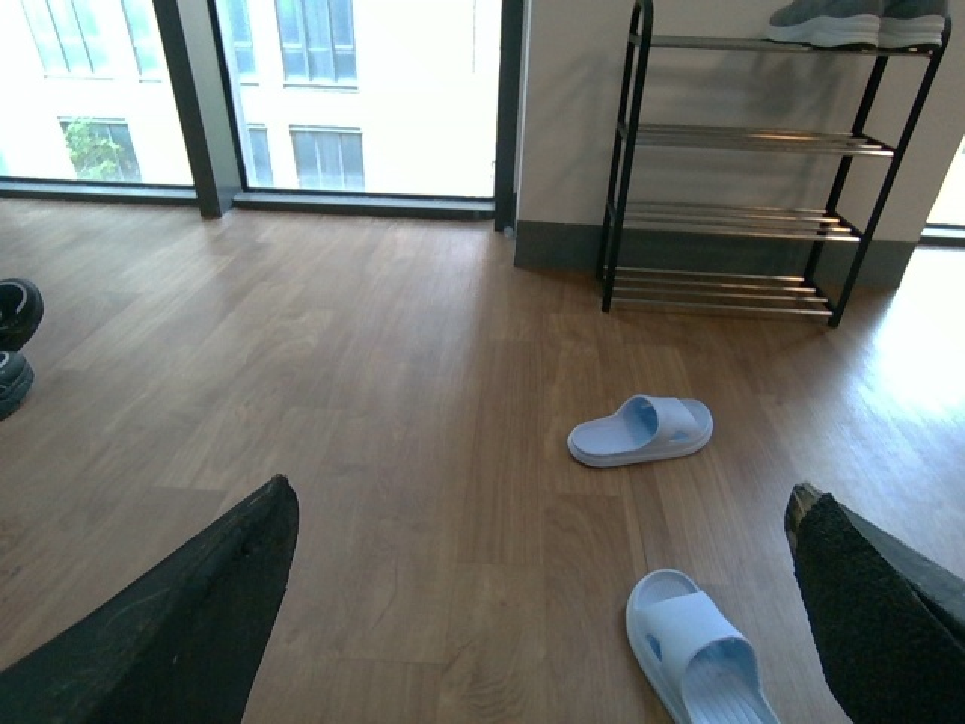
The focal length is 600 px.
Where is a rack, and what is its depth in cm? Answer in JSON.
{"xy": [795, 294], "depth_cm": 132.1}
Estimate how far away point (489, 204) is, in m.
1.78
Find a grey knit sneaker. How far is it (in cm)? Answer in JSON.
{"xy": [822, 29], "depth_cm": 99.4}
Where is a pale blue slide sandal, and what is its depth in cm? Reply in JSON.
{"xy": [698, 662], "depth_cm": 56.1}
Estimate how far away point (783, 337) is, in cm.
116.9
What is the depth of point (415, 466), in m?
0.85
